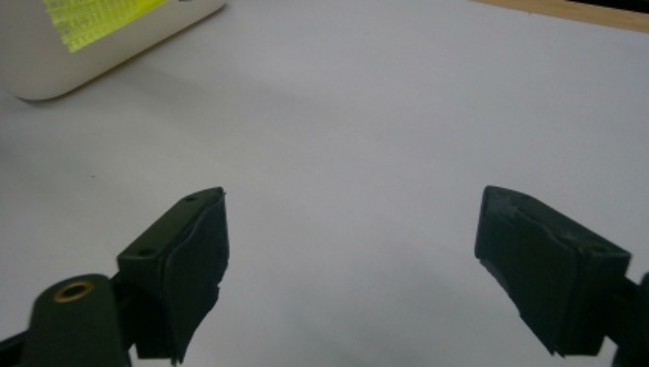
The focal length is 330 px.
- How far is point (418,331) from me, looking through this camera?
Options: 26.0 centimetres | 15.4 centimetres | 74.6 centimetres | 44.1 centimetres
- 15.4 centimetres
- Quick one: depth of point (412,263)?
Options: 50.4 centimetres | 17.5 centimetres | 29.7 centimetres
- 17.5 centimetres
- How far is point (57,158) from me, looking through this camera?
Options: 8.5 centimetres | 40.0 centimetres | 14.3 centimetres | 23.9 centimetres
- 23.9 centimetres
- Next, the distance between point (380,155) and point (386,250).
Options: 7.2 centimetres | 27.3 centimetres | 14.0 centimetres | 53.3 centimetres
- 7.2 centimetres
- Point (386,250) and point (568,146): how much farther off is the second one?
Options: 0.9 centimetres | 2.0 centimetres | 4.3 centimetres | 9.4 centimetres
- 4.3 centimetres
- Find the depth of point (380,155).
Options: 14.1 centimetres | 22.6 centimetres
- 22.6 centimetres
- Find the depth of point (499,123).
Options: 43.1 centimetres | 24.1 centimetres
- 24.1 centimetres
